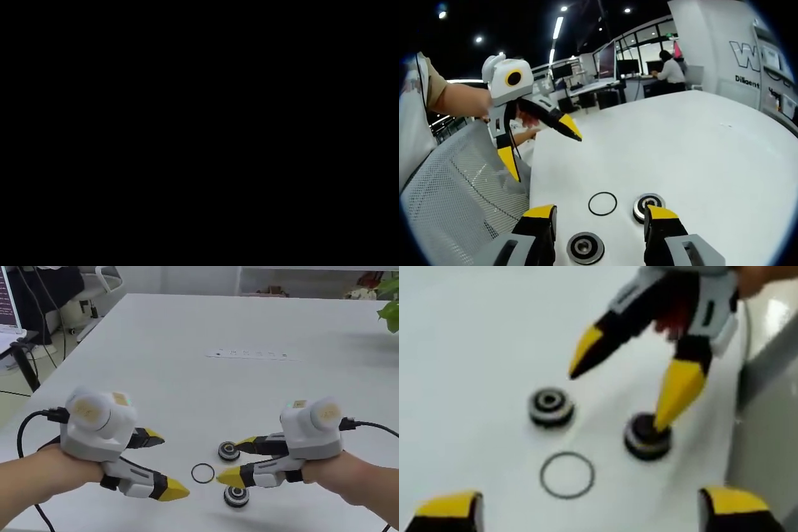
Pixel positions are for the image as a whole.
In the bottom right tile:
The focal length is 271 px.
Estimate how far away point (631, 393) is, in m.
0.285
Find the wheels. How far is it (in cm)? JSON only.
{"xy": [549, 407], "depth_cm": 24.1}
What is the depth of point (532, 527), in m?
0.173
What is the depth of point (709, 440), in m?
0.235
